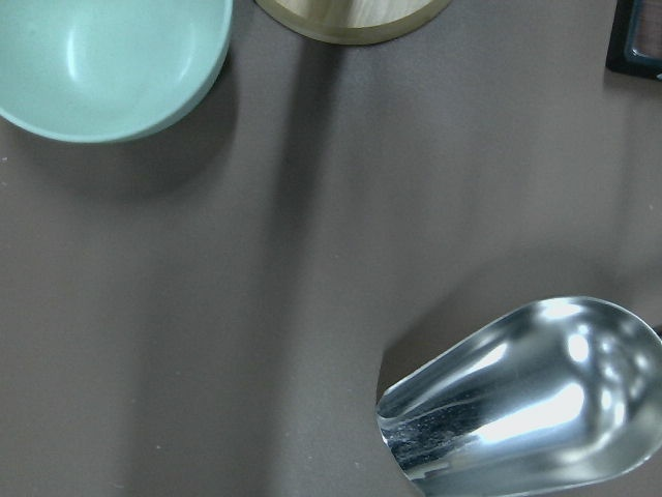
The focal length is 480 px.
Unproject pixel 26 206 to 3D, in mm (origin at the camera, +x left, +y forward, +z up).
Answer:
(176, 274, 23)

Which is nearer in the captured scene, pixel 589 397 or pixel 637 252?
pixel 589 397

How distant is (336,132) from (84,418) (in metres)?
0.220

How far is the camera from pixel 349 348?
27.4 cm

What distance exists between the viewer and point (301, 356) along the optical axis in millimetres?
274

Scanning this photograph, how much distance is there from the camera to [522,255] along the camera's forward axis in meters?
0.273

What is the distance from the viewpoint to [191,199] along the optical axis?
274 millimetres

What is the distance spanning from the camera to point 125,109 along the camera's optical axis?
10.47 inches

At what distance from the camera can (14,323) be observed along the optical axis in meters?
0.275

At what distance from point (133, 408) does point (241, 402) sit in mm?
62

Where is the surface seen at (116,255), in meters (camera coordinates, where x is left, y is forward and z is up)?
(0.124, 0.274, -0.005)

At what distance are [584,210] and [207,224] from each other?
0.216m

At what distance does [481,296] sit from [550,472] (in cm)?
9.6

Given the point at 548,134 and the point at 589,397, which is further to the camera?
the point at 548,134

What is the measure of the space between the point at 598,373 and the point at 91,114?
0.299 metres

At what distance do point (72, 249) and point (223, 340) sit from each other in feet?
0.332

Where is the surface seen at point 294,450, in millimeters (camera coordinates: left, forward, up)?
(22, 275, -117)

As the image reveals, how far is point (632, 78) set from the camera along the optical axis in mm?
273

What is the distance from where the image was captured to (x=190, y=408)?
10.82 inches

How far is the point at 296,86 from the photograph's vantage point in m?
0.273
